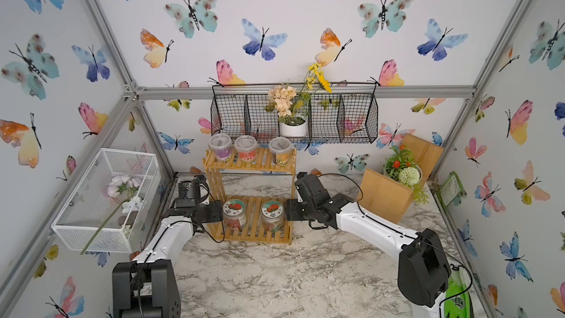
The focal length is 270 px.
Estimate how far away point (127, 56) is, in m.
0.884
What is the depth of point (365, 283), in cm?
91.8
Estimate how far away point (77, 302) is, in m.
0.740
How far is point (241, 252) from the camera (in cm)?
99.0
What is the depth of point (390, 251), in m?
0.551
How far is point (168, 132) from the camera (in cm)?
110.4
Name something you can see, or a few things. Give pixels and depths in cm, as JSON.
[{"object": "red green potted plant", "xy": [401, 167], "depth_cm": 93.8}, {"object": "small green framed sign", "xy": [453, 187], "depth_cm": 112.1}, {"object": "white pot with flowers", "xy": [290, 103], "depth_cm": 83.7}, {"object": "pink artificial flower stem", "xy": [120, 187], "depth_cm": 75.4}]
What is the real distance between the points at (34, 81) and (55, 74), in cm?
6.9
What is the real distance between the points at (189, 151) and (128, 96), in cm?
31.4
